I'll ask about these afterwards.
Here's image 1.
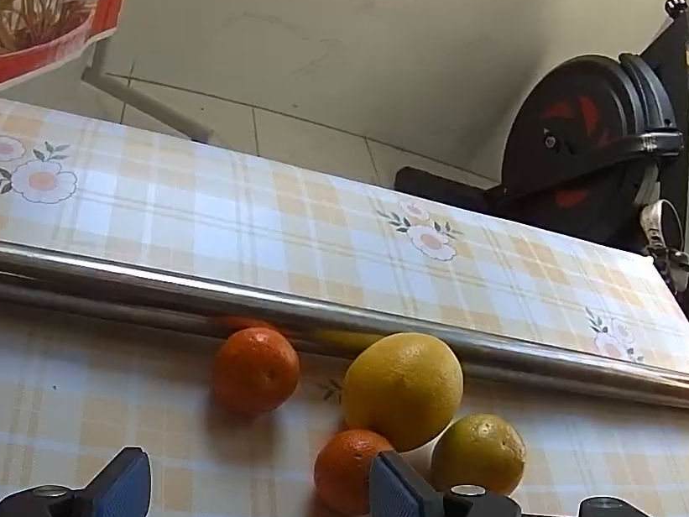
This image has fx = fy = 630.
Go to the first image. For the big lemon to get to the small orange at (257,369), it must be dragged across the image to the left.
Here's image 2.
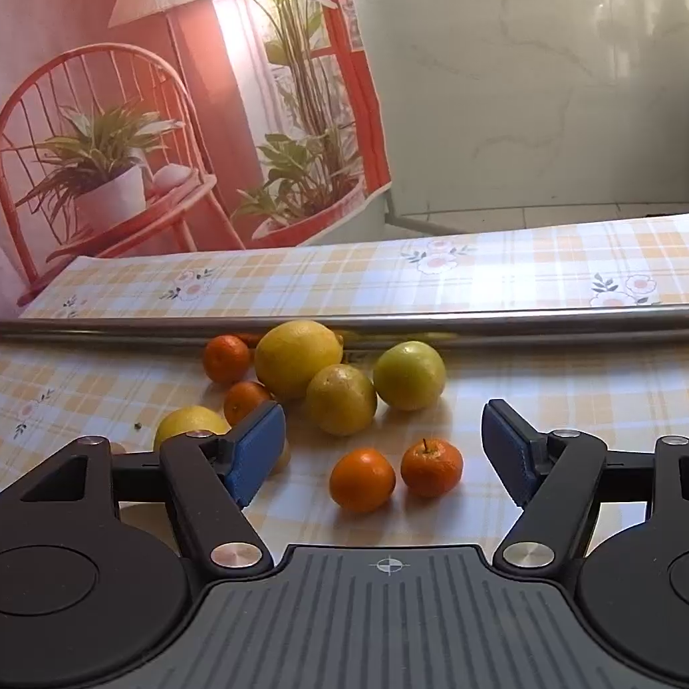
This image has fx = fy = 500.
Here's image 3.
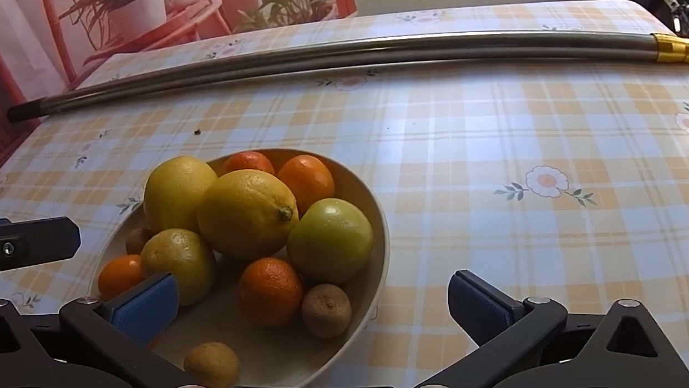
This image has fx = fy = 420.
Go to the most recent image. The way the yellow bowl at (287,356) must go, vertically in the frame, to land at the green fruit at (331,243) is up.
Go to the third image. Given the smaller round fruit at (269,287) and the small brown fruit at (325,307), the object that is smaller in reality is the small brown fruit.
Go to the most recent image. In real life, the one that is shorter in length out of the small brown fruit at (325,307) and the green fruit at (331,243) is the small brown fruit.
